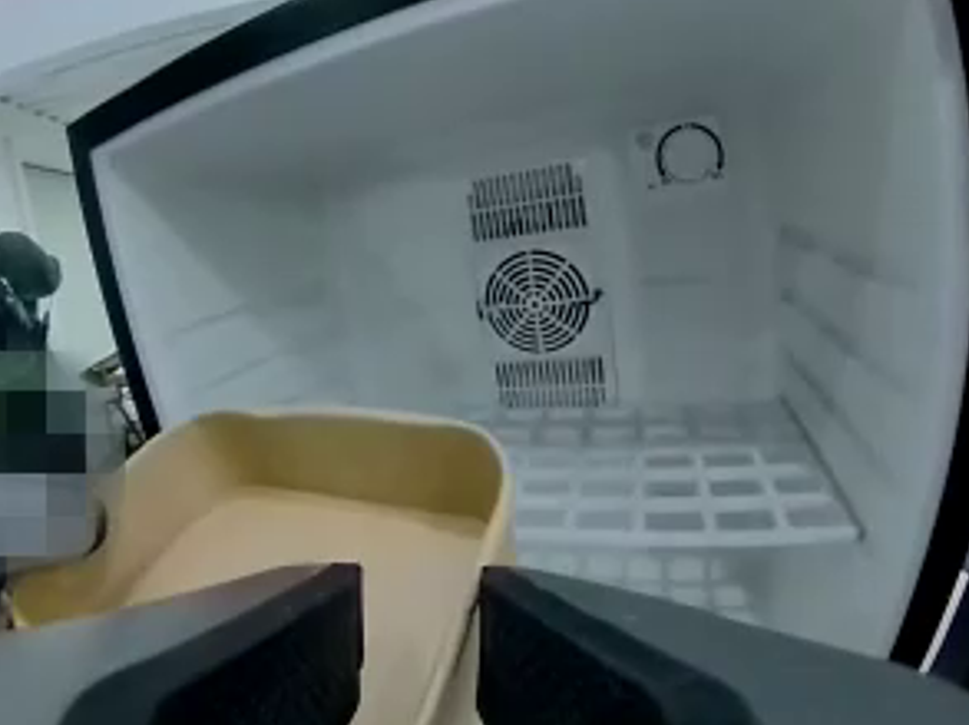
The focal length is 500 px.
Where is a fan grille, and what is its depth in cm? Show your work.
Position in the image: (537, 302)
Edges: (500, 264), (575, 338)
Size in pixels = √((575 - 500)² + (338 - 264)²) = 105 px
Actual size ≈ 8.1 cm
Distance from the camera = focal length · actual size / size in pixels = 500 · 8.1 / 105 = 38.6 cm
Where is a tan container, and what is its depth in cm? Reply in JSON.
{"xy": [229, 498], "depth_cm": 20.8}
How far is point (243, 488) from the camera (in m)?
0.210
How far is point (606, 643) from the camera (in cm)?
6.6
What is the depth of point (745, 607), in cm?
31.7
